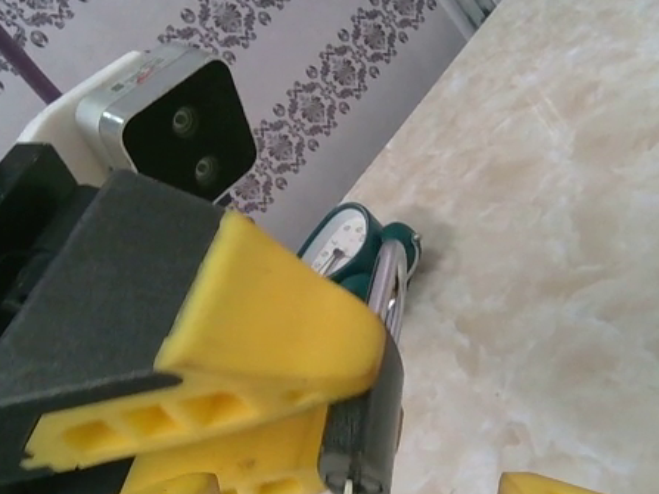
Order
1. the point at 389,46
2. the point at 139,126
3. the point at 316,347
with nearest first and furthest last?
the point at 316,347 → the point at 139,126 → the point at 389,46

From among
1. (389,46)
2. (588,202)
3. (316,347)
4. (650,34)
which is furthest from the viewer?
(389,46)

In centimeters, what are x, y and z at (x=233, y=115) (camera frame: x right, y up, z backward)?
(-2.9, 4.0, -18.3)

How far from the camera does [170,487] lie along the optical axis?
8.3cm

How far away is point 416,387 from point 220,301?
0.930 ft

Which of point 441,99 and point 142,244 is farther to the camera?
point 441,99

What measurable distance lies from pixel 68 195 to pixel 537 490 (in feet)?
0.382

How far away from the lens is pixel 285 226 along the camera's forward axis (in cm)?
69.1

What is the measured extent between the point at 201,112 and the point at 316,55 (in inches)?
21.29

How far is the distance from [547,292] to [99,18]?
19.50 inches

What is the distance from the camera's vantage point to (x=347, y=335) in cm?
10.4

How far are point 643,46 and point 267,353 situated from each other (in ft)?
1.457

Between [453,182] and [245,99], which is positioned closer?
[453,182]

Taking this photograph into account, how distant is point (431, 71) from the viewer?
2.452ft

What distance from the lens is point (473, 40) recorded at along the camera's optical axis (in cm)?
67.1

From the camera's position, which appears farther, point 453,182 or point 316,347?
point 453,182

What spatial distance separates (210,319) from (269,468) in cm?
5.1

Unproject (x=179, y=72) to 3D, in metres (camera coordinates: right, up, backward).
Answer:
(-0.041, 0.048, -0.165)

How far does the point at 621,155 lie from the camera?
0.367 metres

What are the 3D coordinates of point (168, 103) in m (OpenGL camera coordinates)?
(-0.044, 0.039, -0.162)

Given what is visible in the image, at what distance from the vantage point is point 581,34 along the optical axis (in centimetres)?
50.5

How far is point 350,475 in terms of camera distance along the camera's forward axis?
10.5 centimetres

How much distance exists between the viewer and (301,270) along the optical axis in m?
0.108
